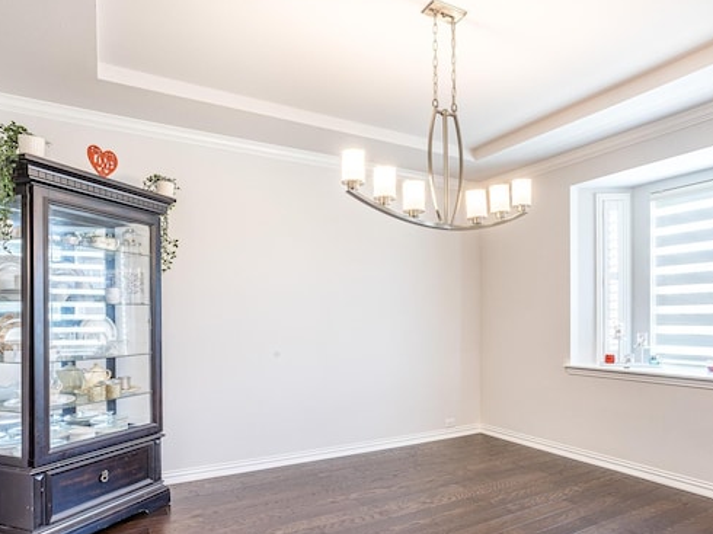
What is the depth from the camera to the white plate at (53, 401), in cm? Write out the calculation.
Edges: (6, 407), (76, 399)
Actual span across the view: about 39.8 cm
Span in the image = sqrt((76 - 6)^2 + (407 - 399)^2) = 70 px
Focal length: about 510 px
Depth = focal length * actual span / span in the image = 510 * 39.8 / 70 = 290.0 cm
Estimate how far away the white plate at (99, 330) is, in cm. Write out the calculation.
Edges: (76, 331), (118, 331)
Actual span across the view: about 25.7 cm
Span in the image = 118 - 76 = 42 px
Depth = focal length * actual span / span in the image = 510 * 25.7 / 42 = 312.1 cm
